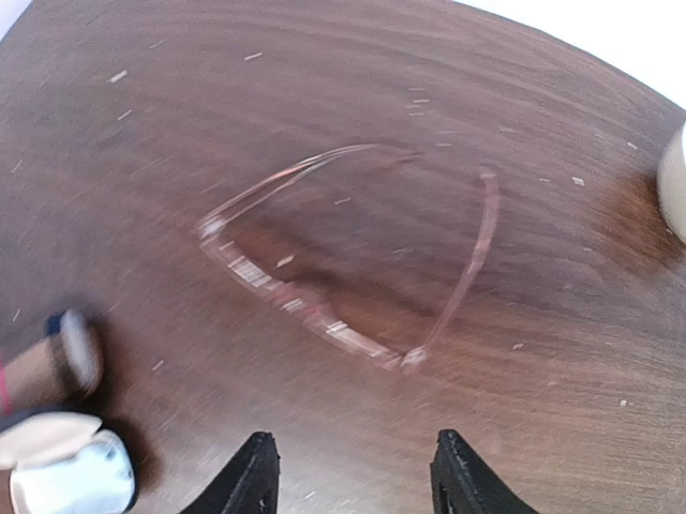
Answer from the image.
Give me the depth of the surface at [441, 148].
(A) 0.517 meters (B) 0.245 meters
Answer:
B
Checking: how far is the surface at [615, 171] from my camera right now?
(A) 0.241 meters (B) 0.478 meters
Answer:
A
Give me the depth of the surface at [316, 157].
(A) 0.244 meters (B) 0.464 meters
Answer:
A
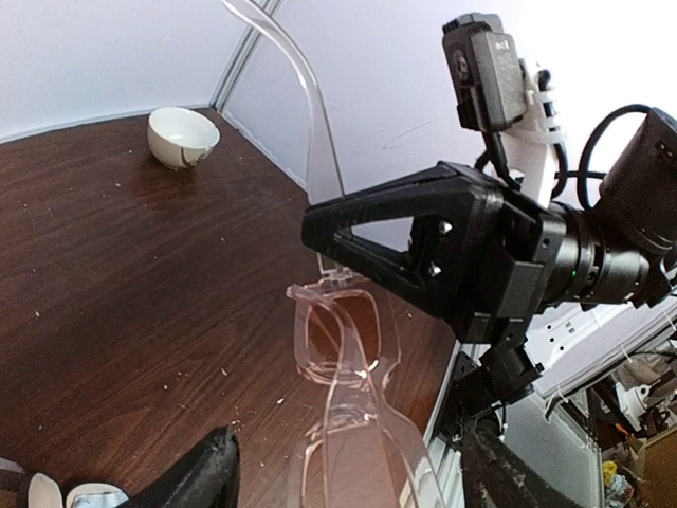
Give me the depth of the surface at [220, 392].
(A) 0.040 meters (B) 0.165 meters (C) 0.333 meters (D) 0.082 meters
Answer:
C
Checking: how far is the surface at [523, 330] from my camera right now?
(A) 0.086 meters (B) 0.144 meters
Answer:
B
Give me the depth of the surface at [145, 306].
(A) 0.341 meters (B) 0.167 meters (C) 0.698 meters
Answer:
A
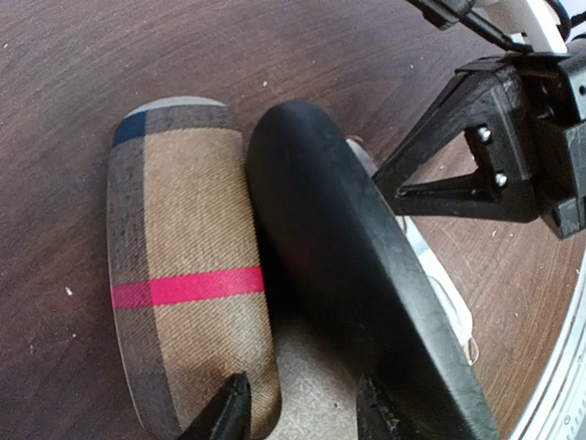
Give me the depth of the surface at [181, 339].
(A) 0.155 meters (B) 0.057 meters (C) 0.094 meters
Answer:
C
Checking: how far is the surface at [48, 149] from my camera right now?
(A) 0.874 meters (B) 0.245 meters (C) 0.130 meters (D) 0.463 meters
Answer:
C
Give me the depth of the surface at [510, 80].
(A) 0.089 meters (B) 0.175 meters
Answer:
A
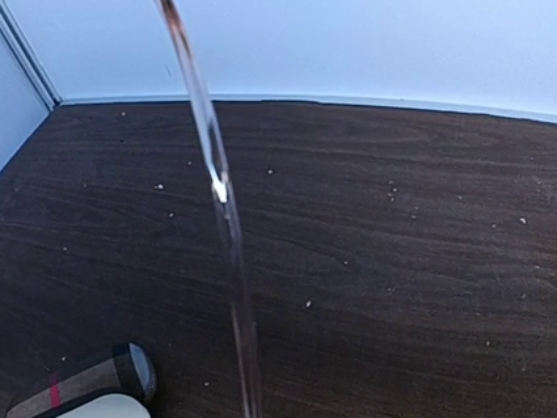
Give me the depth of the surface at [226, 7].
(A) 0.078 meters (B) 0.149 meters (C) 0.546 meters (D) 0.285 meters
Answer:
C
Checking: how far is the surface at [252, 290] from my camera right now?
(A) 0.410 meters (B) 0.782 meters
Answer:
A
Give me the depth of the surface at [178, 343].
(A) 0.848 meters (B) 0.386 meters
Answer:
B
